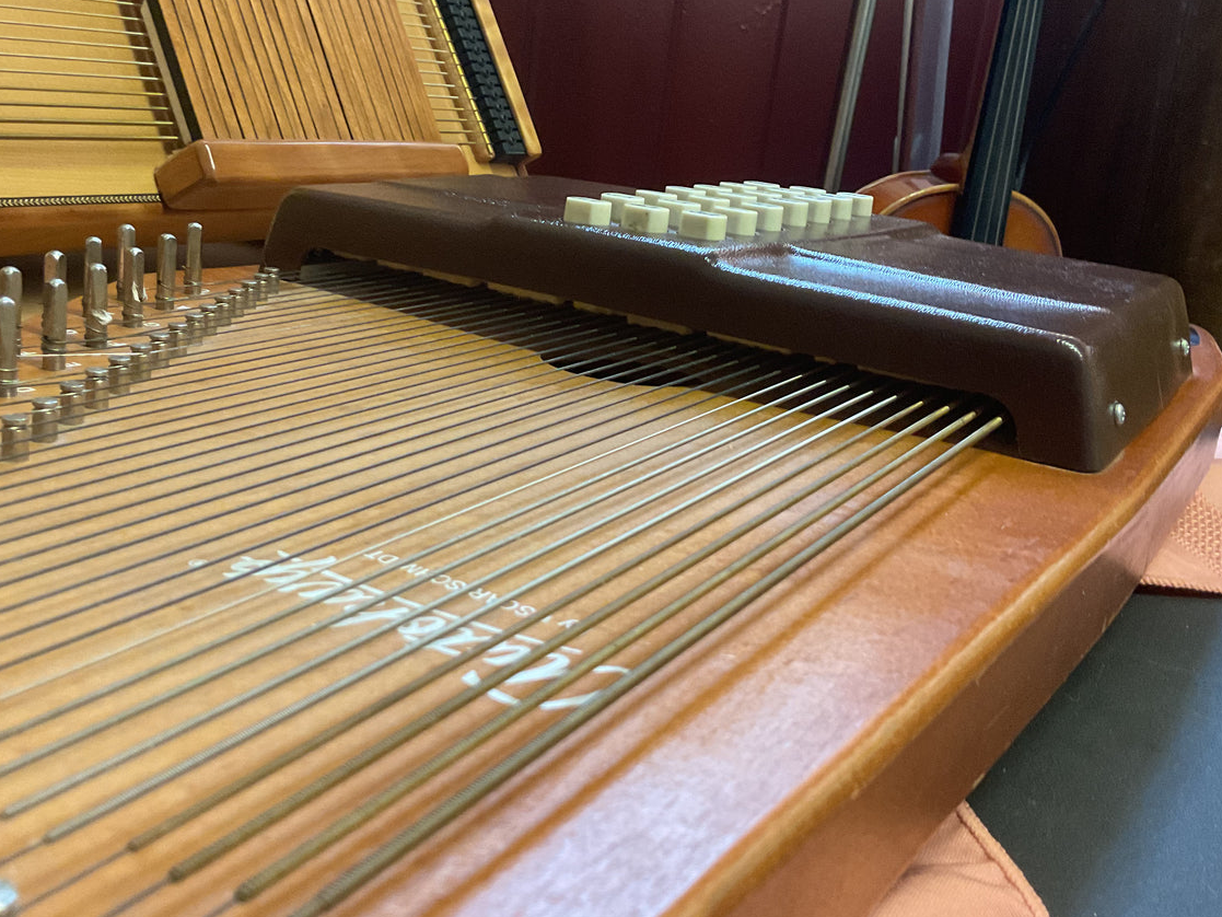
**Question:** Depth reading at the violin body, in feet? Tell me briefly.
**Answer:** Approximately 4.2 feet.

